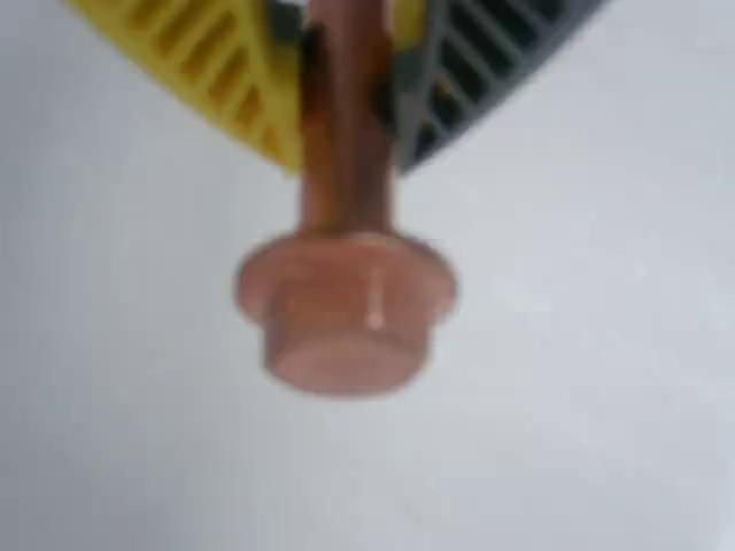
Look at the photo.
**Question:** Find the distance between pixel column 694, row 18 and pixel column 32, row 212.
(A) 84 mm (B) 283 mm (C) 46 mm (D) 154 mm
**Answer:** B

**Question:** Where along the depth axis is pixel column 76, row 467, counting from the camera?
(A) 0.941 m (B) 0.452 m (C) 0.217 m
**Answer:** C

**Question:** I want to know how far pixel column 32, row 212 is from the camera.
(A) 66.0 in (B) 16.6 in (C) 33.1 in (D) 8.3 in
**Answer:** D

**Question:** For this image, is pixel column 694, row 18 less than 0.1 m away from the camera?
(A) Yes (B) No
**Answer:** B

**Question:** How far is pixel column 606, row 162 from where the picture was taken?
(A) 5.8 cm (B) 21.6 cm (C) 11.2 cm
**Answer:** B

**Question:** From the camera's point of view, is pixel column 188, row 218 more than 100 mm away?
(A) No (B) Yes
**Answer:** B

